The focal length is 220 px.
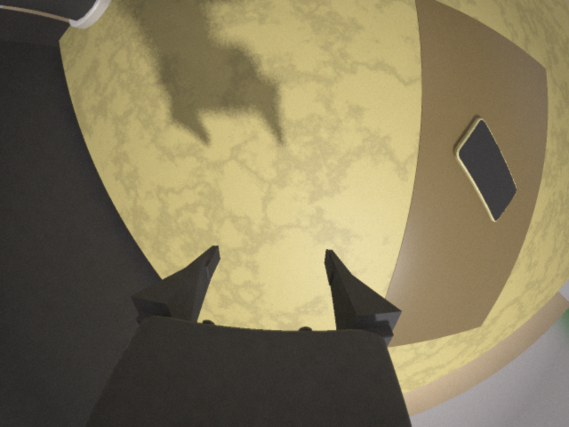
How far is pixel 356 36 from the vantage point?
172mm

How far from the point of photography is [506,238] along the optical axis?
0.241m

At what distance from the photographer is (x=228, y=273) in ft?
0.915

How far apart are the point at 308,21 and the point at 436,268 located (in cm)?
34.7

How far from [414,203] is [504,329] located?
55.8 cm

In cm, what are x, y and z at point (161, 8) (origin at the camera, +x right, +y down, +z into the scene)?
(-14.7, -24.4, 15.8)

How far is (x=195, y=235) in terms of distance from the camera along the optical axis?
261 millimetres

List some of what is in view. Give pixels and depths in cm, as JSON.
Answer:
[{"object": "phone", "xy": [486, 168], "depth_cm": 20.0}]

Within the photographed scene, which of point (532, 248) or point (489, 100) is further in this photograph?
point (532, 248)

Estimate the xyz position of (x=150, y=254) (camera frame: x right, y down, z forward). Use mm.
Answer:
(-191, 59, 278)

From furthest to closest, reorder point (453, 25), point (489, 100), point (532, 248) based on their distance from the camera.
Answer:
point (532, 248) > point (489, 100) > point (453, 25)

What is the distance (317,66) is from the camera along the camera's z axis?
7.37 inches

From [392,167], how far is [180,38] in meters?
0.275

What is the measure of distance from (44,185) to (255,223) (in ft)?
0.925

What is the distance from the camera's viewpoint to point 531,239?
0.240 m

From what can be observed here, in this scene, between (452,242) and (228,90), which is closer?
(228,90)

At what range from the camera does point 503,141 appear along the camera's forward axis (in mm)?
191

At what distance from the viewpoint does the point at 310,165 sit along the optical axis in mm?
225
